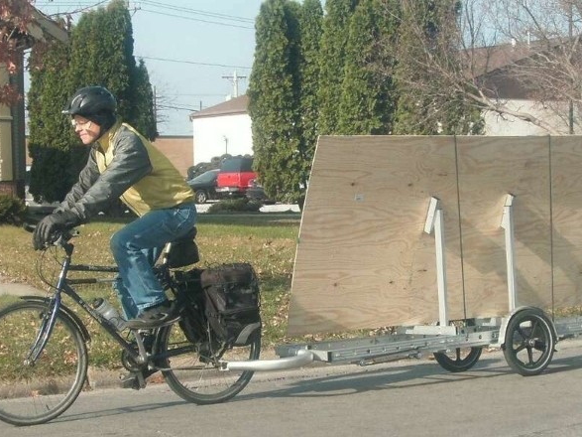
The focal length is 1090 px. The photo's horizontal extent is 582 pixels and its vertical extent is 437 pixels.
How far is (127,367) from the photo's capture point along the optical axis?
7.12m

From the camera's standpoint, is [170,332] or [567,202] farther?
[567,202]

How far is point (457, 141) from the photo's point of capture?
7915mm

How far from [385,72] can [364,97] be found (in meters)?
1.42

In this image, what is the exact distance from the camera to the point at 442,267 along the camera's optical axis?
25.8ft

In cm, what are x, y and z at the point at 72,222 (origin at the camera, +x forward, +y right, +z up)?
(663, -132, -3)

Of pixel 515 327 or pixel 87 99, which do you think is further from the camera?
pixel 515 327

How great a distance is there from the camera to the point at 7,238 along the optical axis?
17793 millimetres

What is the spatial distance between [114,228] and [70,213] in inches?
509

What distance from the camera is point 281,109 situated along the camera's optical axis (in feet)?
86.7

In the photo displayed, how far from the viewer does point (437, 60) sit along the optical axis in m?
21.4

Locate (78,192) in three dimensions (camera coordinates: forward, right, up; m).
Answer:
(7.26, -1.41, 0.17)

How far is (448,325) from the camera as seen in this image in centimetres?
800

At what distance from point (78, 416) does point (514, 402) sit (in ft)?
9.63

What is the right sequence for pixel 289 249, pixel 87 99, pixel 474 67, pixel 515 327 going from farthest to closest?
pixel 474 67, pixel 289 249, pixel 515 327, pixel 87 99

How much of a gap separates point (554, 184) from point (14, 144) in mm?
16432

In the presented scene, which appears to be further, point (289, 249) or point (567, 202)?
point (289, 249)

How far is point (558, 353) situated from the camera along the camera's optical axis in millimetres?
9830

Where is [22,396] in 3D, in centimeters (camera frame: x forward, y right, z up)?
(714, -176, -116)

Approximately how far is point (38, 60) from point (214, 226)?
7.83 meters

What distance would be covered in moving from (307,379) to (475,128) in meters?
15.2

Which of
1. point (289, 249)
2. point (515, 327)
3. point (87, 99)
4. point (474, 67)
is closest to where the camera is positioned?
point (87, 99)

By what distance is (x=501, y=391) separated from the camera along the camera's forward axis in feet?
25.7
